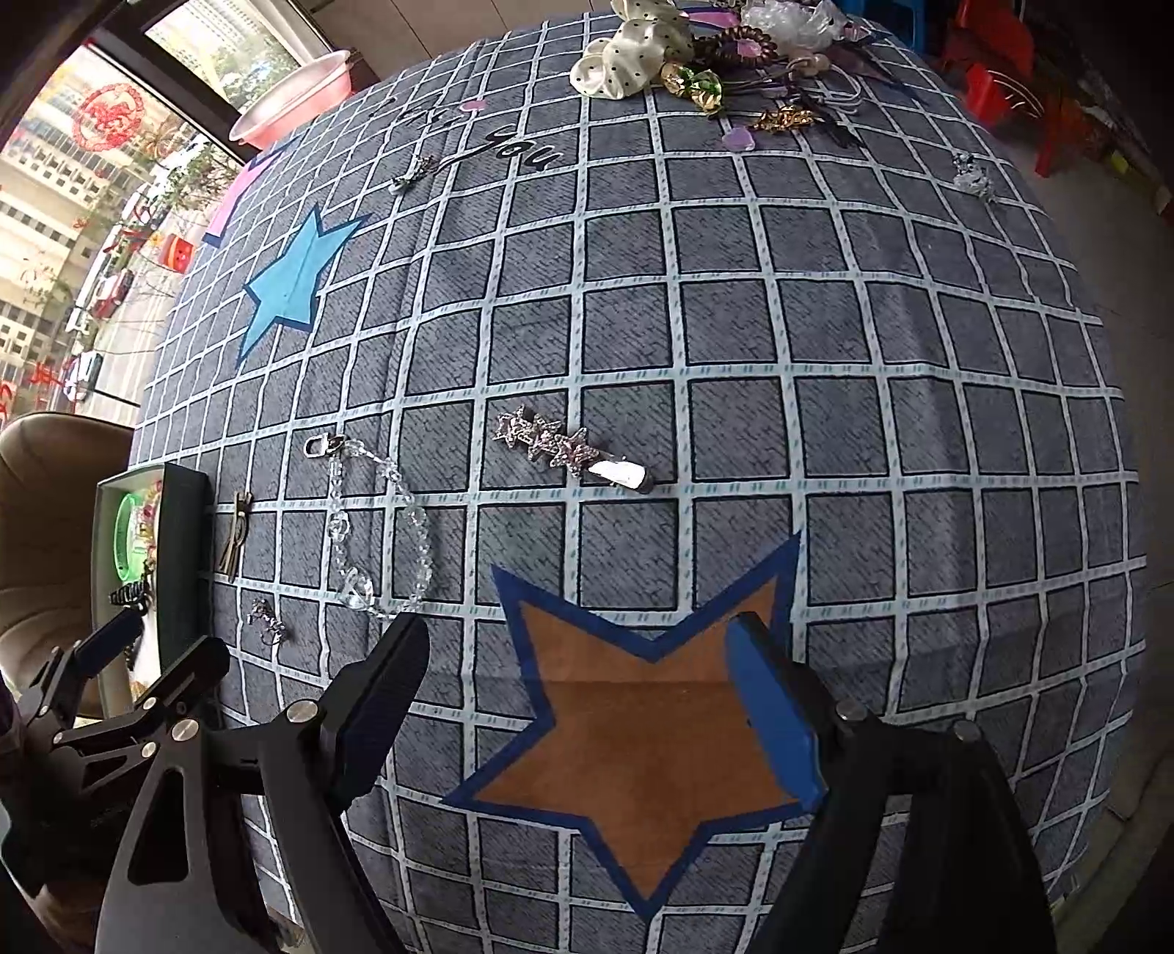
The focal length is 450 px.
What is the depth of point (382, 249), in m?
0.21
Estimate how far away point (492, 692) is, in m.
0.16
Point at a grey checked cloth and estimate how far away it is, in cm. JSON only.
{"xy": [850, 352], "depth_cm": 14.1}
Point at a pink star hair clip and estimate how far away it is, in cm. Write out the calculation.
Pixel: (544, 435)
Edge pixels: (567, 469), (583, 427)
Size in pixels = sqrt((583 - 567)^2 + (469 - 427)^2) = 45 px
Physical size: about 1.6 cm
Depth = focal length * physical size / size in pixels = 450 * 1.6 / 45 = 16.0 cm
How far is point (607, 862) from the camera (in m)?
0.13
